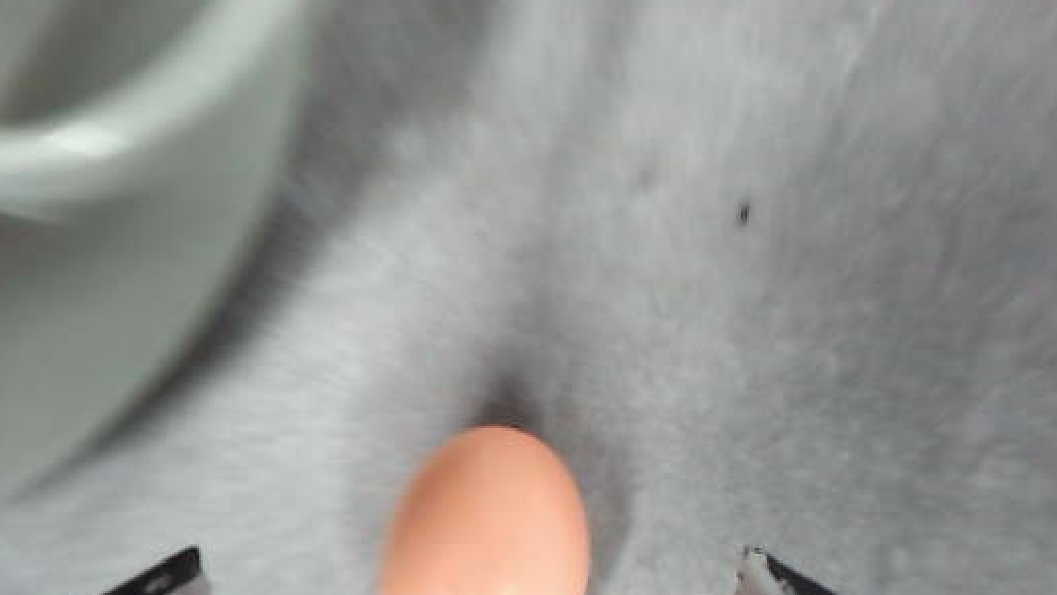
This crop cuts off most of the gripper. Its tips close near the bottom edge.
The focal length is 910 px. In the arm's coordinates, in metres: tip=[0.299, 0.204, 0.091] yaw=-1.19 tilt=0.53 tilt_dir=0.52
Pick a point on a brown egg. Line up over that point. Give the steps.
Brown egg: pixel (487, 549)
Going straight down, the gripper lands at: (487, 563)
Error right in the picture ~ 0.000 m
Error up in the picture ~ 0.003 m
Picture right, in the arm's axes = (cos(yaw), sin(yaw)) = (cos(-1.19), sin(-1.19)) = (0.372, -0.928)
Picture up, in the arm's axes = (-sin(yaw), cos(yaw)) = (0.928, 0.372)
Move = error right * picture right + error up * picture up = 0.000 * (0.372, -0.928) + 0.003 * (0.928, 0.372) = (0.003, 0.001) m
New position = tip + move = (0.299, 0.204) + (0.003, 0.001) = (0.302, 0.205) m
Length of the move = sqrt(0.003**2 + 0.001**2) = 0.003 m
Lined up before moving (within 0.02 m)? 0.003 < 0.02, so yes
